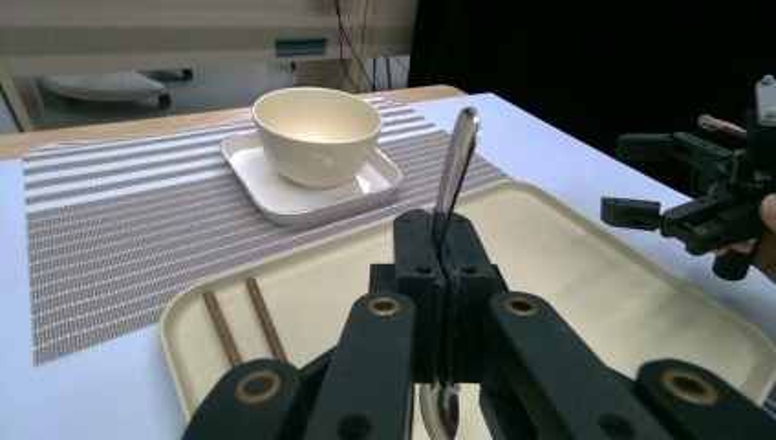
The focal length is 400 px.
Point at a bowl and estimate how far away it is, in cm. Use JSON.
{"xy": [319, 125], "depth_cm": 42.6}
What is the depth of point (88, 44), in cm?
115.8
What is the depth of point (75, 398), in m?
0.211
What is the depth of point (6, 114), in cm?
113.1
